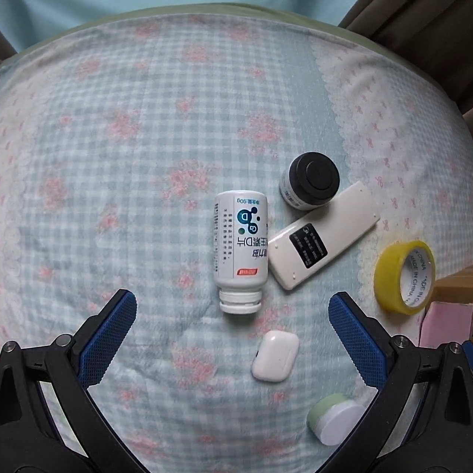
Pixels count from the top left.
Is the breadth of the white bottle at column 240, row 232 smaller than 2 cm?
No.

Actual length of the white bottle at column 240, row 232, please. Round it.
Looks like 11 cm.

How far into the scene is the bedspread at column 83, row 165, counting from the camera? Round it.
That's 22 cm.

